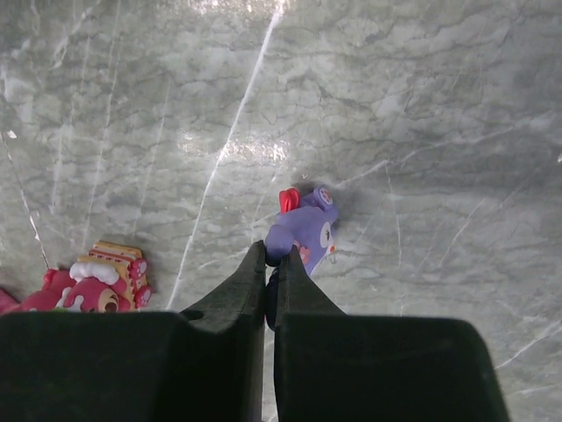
Q: What depth does the camera see the surface at (189, 151) at (cm)? Just the number.
A: 21.0
Q: Is the surface at (273, 211) more in the foreground than the surface at (257, 72)? (yes/no)
A: No.
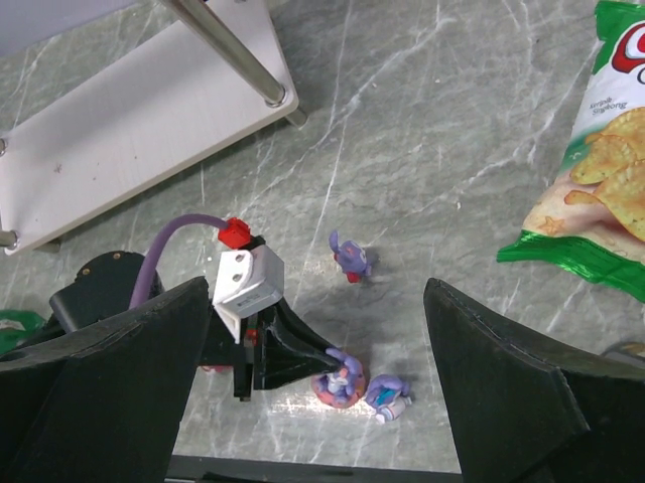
Q: What depth does the camera see the surface at (447, 243) at (cm)? Just the number.
A: 43.8
Q: Is the surface at (528, 428) more in the foreground than the surface at (373, 451)? (yes/no)
A: Yes.
